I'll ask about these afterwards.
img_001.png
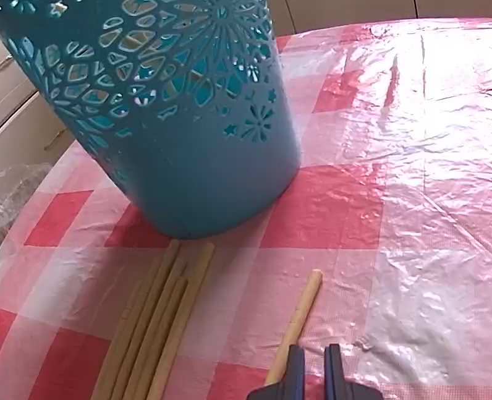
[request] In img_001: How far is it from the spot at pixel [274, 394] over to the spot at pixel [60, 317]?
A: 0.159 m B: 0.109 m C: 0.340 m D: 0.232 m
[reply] A
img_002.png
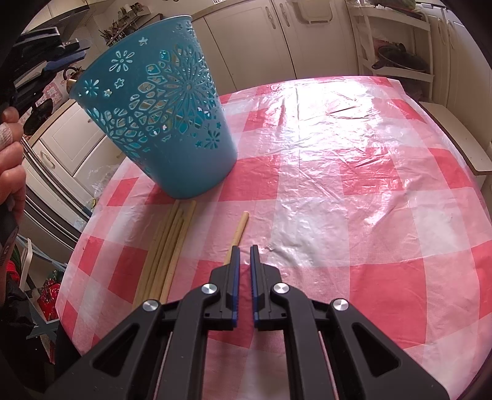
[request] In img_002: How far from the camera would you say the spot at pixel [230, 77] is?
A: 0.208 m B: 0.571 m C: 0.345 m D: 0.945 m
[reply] D
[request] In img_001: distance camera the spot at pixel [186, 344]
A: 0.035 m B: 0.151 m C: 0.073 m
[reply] B
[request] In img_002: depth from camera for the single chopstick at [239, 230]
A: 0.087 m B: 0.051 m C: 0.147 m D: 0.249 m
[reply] C
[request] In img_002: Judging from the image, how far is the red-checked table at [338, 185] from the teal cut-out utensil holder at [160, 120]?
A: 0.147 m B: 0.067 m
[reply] A
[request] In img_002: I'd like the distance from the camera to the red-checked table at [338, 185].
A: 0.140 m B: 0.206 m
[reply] A
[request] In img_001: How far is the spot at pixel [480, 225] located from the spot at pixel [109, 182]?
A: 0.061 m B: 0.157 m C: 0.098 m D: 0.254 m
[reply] D
